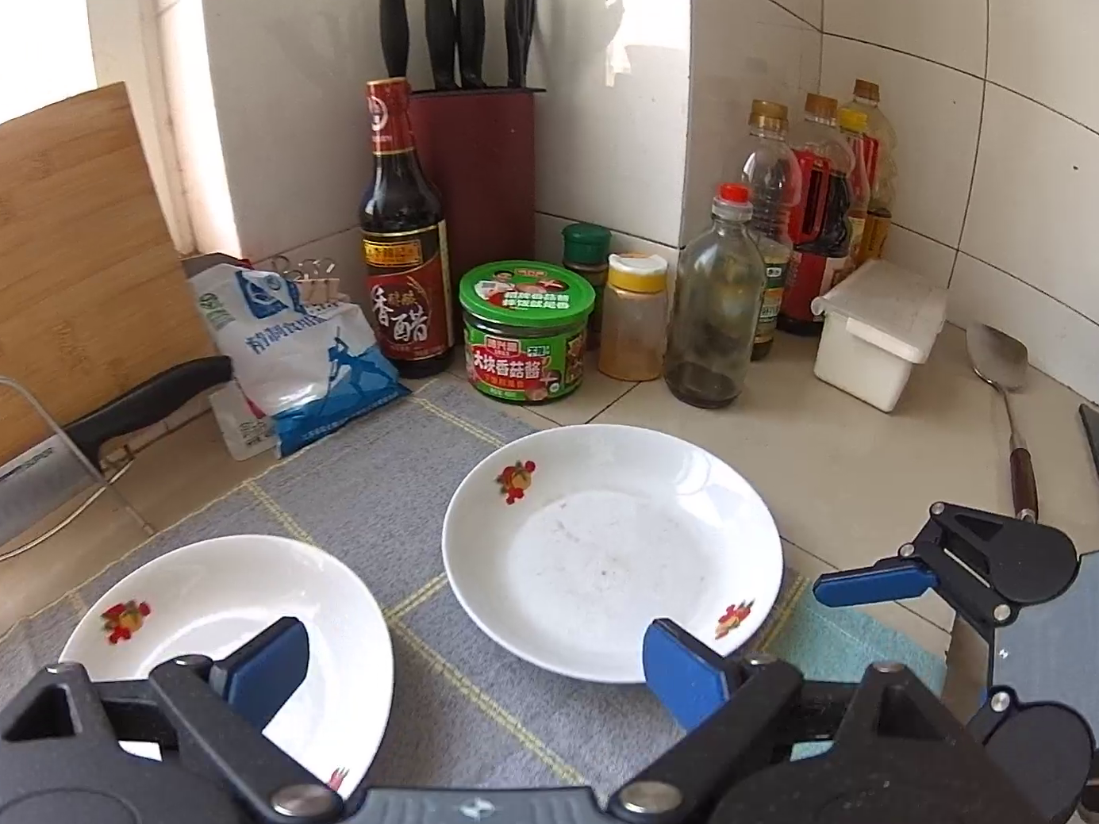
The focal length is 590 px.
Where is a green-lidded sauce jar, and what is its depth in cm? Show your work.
Position in the image: (524, 312)
Opposite edges: (464, 332), (585, 332)
Size in the image = 585 - 464 = 121 px
Real size ≈ 9.1 cm
Depth = focal length × real size / size in the image = 590 × 9.1 / 121 = 44.4 cm
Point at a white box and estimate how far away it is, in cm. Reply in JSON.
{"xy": [886, 316], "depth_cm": 41.7}
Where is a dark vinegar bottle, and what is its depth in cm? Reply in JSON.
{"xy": [401, 212], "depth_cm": 40.7}
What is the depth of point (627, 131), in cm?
41.0
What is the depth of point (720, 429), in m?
0.42
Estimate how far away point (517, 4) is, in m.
0.36
